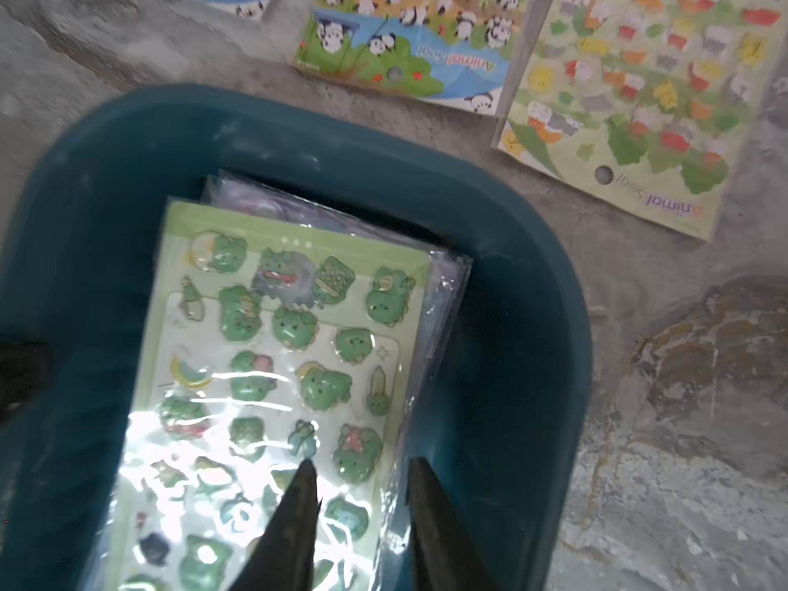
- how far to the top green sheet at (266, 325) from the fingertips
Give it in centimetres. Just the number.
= 6.2
